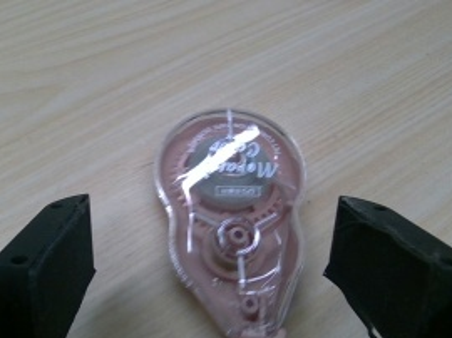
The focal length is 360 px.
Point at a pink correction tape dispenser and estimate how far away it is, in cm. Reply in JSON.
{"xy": [228, 171], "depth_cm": 12.9}
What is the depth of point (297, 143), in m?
0.146
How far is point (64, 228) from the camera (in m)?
0.078
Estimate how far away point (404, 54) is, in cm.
17.6
